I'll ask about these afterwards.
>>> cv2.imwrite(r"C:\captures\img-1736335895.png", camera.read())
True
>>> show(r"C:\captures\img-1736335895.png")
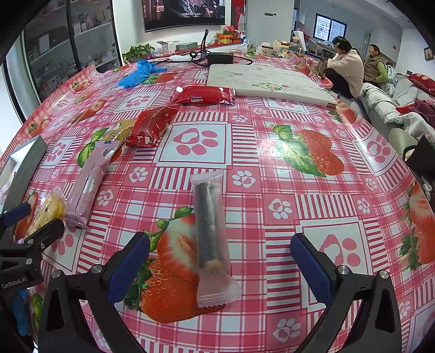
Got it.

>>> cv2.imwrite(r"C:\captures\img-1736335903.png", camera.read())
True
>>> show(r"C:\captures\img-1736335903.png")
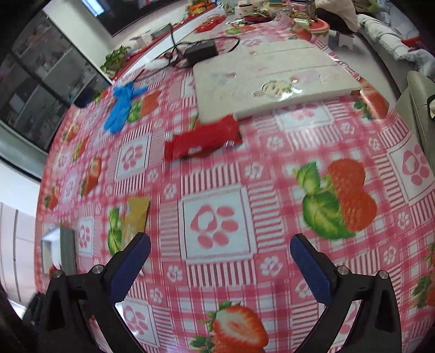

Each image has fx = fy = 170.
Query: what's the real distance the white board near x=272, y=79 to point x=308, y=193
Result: about 16.3 cm
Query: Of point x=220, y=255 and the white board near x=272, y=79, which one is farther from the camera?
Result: the white board near x=272, y=79
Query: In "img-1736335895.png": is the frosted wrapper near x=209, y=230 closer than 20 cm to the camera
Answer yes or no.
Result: yes
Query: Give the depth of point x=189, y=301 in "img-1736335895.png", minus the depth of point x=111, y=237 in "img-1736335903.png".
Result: -11.0 cm
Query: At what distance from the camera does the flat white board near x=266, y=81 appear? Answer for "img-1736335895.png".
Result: about 26.0 cm
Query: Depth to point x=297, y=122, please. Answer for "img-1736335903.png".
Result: about 16.9 cm
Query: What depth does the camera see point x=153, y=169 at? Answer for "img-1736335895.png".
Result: about 14.8 cm
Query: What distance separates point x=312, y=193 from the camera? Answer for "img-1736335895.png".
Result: about 13.2 cm
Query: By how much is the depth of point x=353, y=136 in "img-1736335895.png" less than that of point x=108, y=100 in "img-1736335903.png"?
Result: 19.7 cm
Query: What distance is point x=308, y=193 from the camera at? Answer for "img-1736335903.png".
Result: about 14.0 cm
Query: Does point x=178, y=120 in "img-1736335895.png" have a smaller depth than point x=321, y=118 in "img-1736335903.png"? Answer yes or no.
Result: no
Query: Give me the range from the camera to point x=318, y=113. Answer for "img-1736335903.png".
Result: about 16.4 cm
